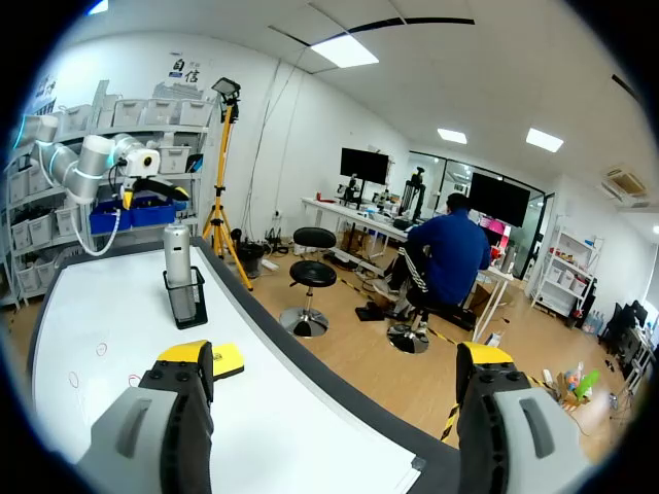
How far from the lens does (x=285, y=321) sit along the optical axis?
1537mm

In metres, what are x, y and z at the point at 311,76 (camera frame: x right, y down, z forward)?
(-0.349, -2.615, 2.446)

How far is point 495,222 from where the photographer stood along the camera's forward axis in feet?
5.40

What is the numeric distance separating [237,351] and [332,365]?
3.672 feet

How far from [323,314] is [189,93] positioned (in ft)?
8.27

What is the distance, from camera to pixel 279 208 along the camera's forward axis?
2982 mm

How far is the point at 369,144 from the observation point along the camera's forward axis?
155.77 inches

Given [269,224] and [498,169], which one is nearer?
[269,224]

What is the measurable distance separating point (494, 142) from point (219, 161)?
4444 mm

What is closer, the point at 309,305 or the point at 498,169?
the point at 309,305

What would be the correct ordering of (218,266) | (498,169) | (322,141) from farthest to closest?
(498,169) → (322,141) → (218,266)

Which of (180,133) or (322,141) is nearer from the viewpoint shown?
(180,133)

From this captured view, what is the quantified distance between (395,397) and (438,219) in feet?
3.79

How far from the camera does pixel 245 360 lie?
317mm

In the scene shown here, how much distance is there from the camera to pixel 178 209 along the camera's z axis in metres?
1.60

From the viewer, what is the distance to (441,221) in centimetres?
126.8

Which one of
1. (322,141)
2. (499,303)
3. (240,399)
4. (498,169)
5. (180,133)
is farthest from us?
(498,169)

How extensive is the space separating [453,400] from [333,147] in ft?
11.96

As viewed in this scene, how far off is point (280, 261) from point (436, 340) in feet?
6.20

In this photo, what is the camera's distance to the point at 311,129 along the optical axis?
287.2cm

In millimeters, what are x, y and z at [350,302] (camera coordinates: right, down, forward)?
(149, 476, 2026)

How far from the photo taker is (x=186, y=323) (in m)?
0.34

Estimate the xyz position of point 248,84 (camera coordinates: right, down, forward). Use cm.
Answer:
(-104.9, -203.4, 190.5)
